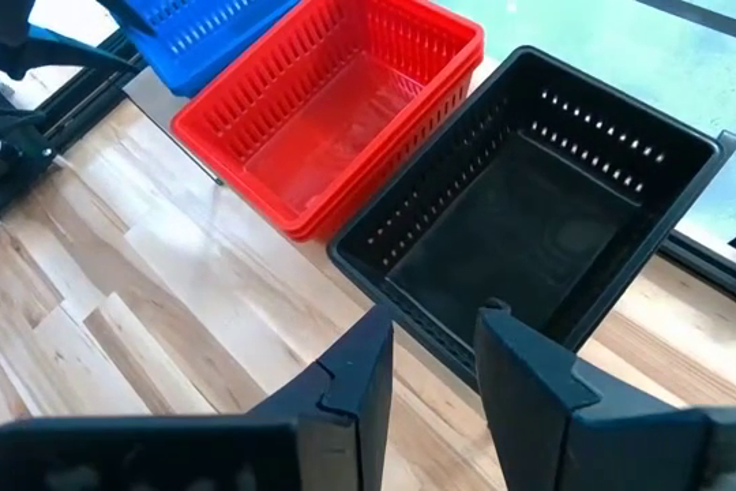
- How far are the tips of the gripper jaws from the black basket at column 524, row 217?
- 16.6 centimetres
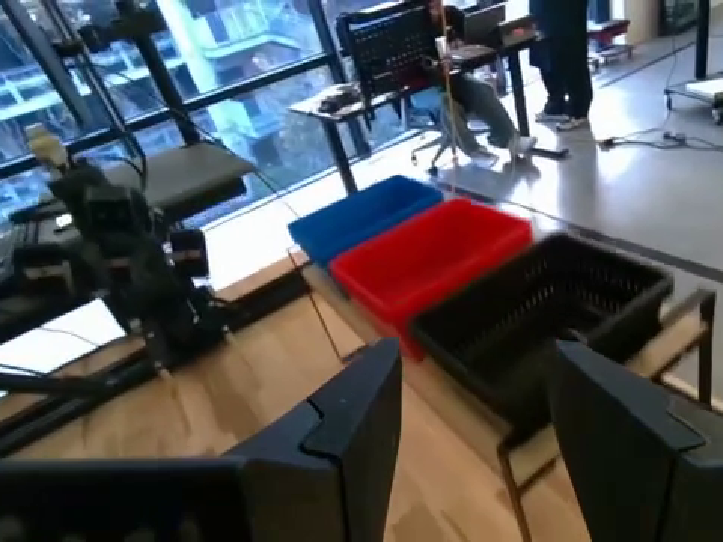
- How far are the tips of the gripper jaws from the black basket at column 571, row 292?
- 31.9 centimetres
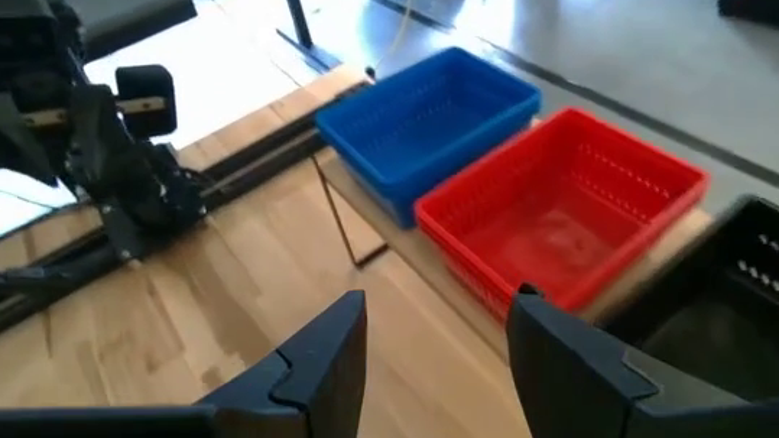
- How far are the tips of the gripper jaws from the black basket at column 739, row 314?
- 27.0 centimetres
